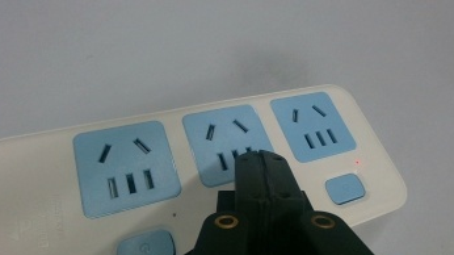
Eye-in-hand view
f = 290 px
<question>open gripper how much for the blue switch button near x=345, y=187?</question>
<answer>~0.011m.</answer>
